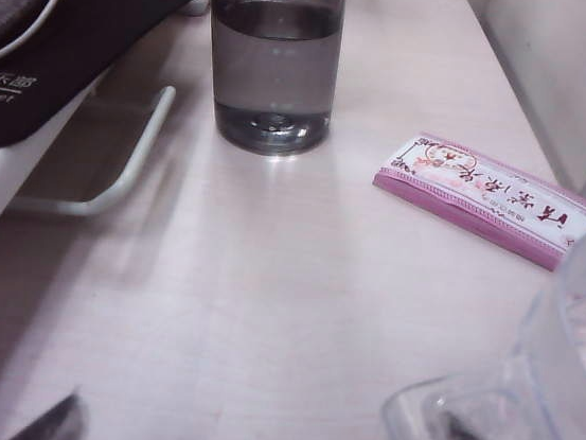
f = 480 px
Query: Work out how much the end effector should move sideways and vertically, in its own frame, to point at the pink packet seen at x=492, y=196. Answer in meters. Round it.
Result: Shift 0.11 m right and 0.03 m down.
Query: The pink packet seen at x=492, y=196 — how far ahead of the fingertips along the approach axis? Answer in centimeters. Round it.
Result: 16 cm from the fingertips.
